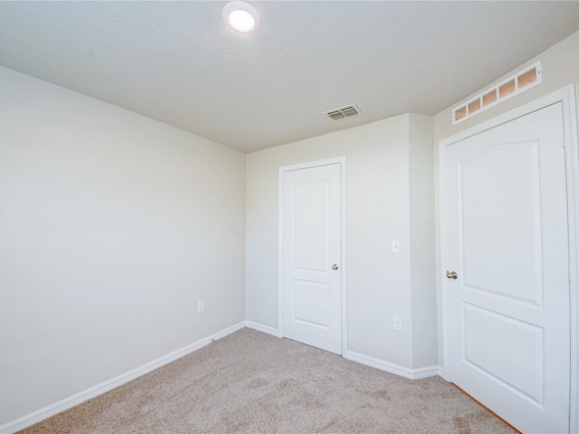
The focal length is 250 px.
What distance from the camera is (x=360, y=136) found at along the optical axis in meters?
2.66

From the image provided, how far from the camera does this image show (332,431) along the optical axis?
1.70m

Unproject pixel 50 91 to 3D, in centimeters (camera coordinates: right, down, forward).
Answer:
(-178, -94, 191)

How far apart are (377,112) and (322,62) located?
0.94 meters

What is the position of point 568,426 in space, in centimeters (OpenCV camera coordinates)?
(160, 120, 142)

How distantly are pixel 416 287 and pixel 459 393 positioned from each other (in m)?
0.86

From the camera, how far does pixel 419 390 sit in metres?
2.09

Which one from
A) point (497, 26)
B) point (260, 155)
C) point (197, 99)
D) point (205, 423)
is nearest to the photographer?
point (497, 26)

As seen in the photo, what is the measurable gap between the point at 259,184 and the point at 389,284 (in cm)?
205

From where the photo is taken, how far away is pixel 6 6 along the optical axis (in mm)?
1267

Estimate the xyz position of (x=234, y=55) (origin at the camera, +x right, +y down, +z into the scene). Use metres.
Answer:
(-0.34, -1.01, 1.58)

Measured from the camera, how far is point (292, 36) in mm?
1418

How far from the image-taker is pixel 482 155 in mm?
1926

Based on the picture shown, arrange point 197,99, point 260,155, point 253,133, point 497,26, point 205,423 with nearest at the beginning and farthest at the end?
1. point 497,26
2. point 205,423
3. point 197,99
4. point 253,133
5. point 260,155

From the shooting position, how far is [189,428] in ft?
5.71

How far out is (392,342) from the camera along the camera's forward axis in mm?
2391

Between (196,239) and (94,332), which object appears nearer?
(94,332)

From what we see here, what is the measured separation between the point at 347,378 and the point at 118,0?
303 cm

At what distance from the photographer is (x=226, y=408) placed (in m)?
1.93

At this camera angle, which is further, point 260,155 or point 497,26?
point 260,155

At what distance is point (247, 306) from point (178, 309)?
104 cm

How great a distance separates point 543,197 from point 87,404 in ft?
11.6

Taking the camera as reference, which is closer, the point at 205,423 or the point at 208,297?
the point at 205,423
